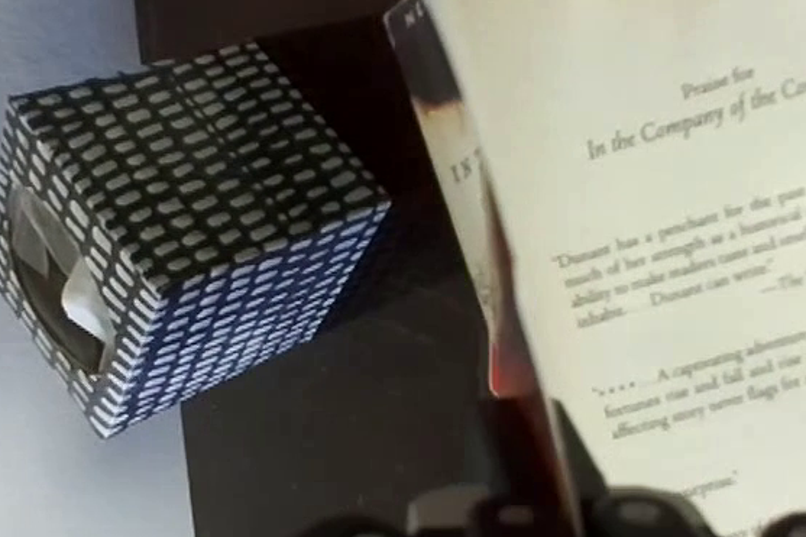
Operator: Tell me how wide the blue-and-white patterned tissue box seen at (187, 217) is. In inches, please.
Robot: About 6.8 in, judging by the image.
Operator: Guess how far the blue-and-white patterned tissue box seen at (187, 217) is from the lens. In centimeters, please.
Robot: It's 42.8 cm away.
